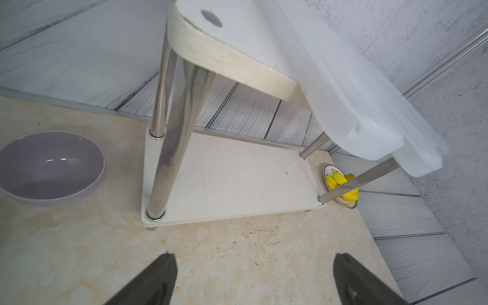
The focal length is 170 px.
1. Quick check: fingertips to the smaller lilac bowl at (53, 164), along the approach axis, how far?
184 mm.
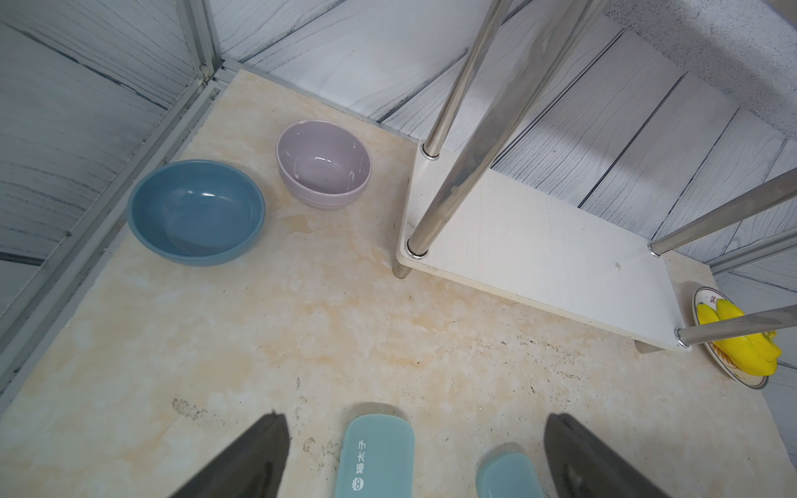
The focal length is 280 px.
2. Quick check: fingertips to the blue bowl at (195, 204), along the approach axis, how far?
249 mm.
